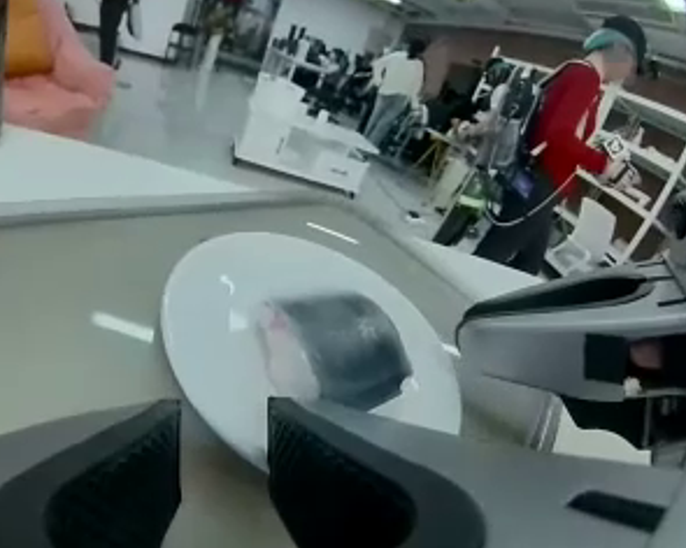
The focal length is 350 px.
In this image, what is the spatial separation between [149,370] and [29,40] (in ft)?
5.681

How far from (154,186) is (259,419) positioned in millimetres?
182

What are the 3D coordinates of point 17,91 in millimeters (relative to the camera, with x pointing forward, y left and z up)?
(857, 1224, 707)

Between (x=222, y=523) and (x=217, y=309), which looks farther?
(x=217, y=309)

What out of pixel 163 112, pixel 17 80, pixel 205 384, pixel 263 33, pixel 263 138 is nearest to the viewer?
pixel 205 384

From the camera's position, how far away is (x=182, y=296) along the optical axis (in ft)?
0.450

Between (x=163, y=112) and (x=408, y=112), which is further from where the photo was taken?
(x=408, y=112)

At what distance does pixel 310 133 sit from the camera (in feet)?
7.760

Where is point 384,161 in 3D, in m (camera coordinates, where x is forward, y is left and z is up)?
(4.263, -0.547, 1.350)

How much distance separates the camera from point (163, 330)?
129 millimetres

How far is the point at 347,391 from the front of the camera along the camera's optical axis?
14.1 centimetres

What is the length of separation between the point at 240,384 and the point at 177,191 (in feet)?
0.541

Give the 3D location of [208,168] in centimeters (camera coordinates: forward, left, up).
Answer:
(210.1, 85.7, 69.2)

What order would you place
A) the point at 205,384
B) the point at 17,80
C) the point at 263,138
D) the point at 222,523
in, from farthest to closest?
the point at 263,138 → the point at 17,80 → the point at 205,384 → the point at 222,523

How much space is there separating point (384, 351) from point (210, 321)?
0.074 meters

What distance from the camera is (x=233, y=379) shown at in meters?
0.136

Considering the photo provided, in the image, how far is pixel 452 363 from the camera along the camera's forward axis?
0.666ft

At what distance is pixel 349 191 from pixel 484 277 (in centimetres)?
244.0

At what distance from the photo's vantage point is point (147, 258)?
0.541 feet

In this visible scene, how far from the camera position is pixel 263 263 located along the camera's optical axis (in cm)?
16.7

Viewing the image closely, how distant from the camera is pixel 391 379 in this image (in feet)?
0.502

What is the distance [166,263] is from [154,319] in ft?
0.136

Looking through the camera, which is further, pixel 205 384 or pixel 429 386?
pixel 429 386
